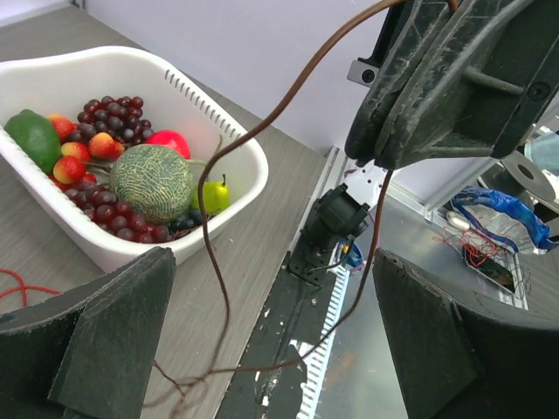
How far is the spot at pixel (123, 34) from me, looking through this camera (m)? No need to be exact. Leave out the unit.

0.85

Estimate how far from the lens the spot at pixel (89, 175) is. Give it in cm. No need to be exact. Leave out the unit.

51

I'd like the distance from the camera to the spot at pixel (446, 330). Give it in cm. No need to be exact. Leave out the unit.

8

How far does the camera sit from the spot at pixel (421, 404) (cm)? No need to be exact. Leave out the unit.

10

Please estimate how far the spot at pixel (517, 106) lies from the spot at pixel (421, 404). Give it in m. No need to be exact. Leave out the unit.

0.11

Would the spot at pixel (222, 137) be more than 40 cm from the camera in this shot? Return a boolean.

True

